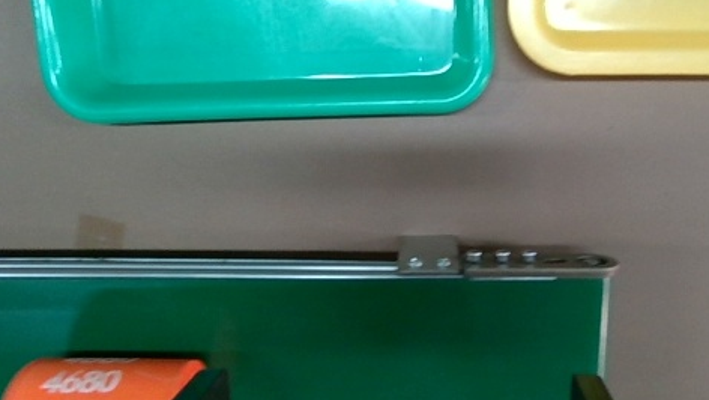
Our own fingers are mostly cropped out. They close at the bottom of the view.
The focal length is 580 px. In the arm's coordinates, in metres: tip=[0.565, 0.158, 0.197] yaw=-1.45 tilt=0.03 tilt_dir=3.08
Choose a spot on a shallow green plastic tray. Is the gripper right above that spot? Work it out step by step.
Shallow green plastic tray: at (150, 35)
Going straight down, the gripper lands at: (425, 227)
Error right in the picture ~ -0.161 m
Error up in the picture ~ 0.120 m
Picture right, in the arm's axes = (cos(yaw), sin(yaw)) = (cos(-1.45), sin(-1.45)) = (0.121, -0.993)
Picture up, in the arm's axes = (-sin(yaw), cos(yaw)) = (0.993, 0.121)
Move = error right * picture right + error up * picture up = -0.161 * (0.121, -0.993) + 0.120 * (0.993, 0.121) = (0.100, 0.174) m
Goal = tip + move = (0.565, 0.158) + (0.100, 0.174) = (0.665, 0.332) m
Distance to move = sqrt(0.100**2 + 0.174**2) = 0.201 m
Lined up (within 0.02 m)? 0.201 >= 0.02, so no
